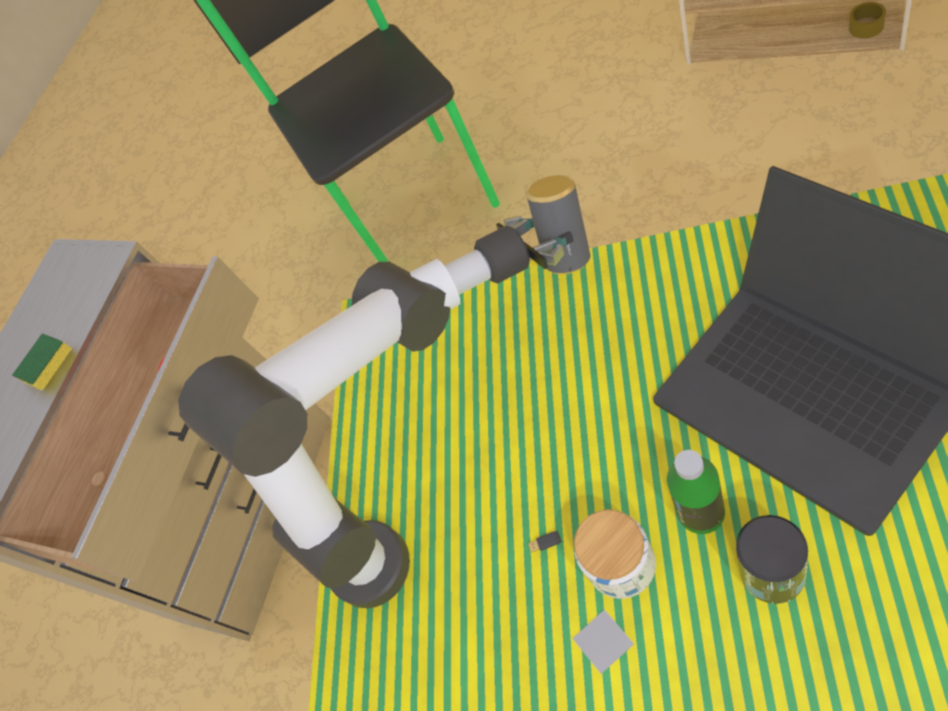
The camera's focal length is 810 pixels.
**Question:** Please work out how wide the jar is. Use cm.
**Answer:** 8.3

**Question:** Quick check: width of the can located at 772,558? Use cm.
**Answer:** 7.0

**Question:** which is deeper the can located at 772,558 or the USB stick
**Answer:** USB stick

